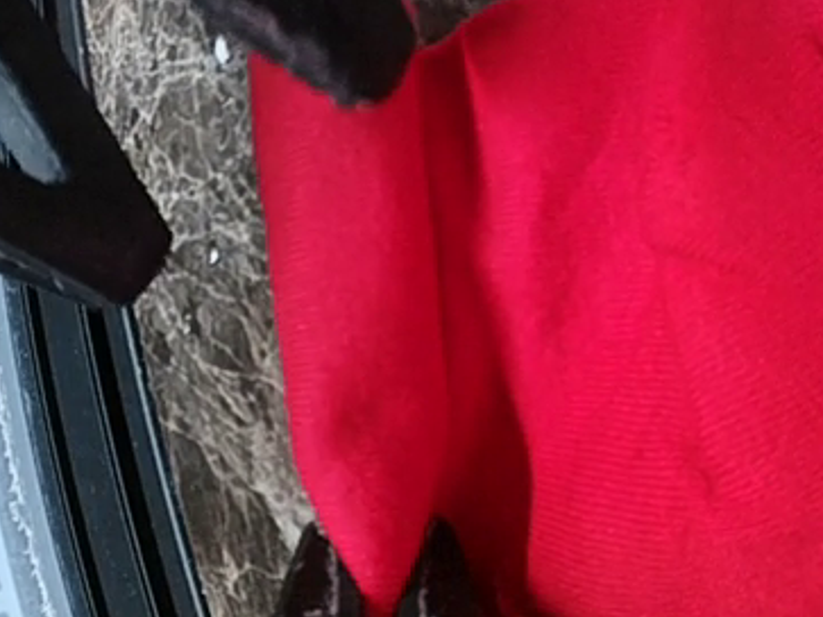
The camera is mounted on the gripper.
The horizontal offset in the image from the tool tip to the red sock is 27 mm to the right.
